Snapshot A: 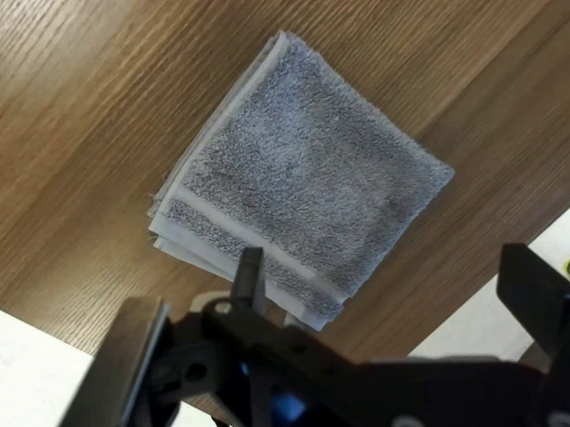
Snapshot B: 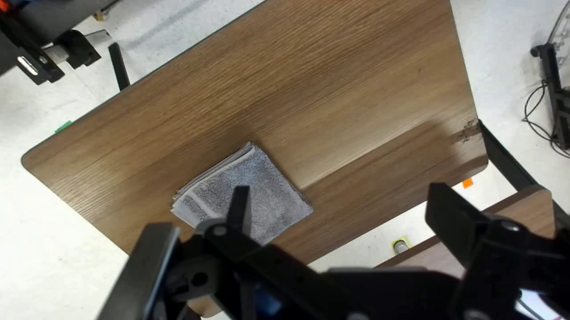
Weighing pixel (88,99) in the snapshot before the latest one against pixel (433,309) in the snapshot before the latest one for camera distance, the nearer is pixel (88,99) in the snapshot before the latest one.
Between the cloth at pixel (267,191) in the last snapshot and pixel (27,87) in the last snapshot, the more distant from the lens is pixel (27,87) in the last snapshot.
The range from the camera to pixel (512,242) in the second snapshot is 106 mm.
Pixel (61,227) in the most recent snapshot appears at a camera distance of 1325 mm.
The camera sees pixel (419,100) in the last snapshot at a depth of 506 mm.
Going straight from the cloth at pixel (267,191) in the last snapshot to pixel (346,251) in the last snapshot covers 1140 mm.
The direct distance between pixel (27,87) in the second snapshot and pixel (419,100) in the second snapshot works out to 1175 mm.
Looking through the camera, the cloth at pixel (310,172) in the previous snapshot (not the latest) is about 304 mm away.
